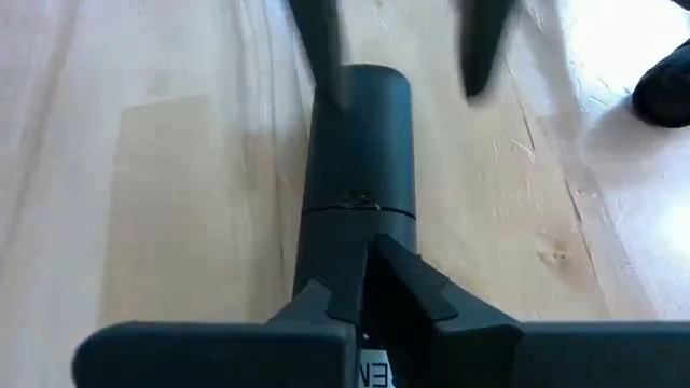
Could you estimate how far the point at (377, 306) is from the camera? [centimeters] I'd say 9.3 centimeters.
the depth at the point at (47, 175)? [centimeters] The camera is 14.0 centimeters from the point at (47, 175).
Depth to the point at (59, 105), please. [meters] 0.155 meters, roughly.
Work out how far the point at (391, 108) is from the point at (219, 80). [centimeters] Close to 8.0 centimeters.
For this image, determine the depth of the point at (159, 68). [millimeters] Maybe 160 millimeters.
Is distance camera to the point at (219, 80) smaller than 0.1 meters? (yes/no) No.
